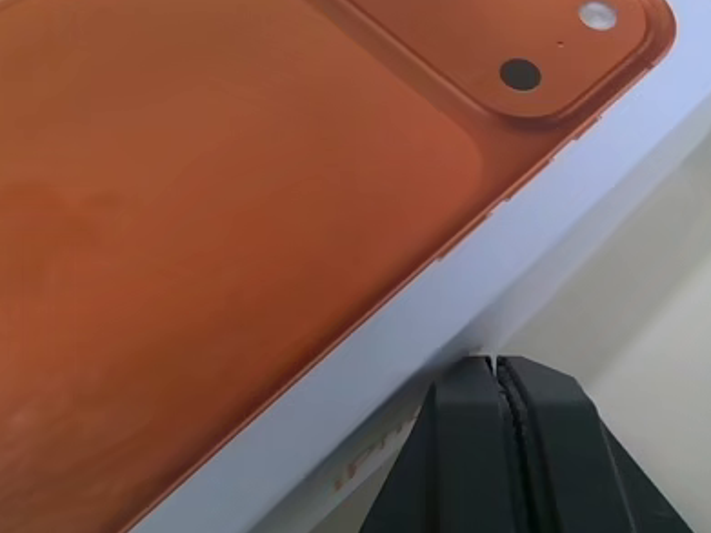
In this image, the depth of the spot at (630, 504) is roughly 6.2 centimetres.
In this image, the depth of the spot at (388, 11) is roughly 11.2 centimetres.
In this image, the depth of the spot at (217, 335) is roughly 8.6 centimetres.
In this image, the depth of the spot at (435, 97) is roughly 10.4 centimetres.
In this image, the depth of the spot at (15, 210) is roughly 9.5 centimetres.
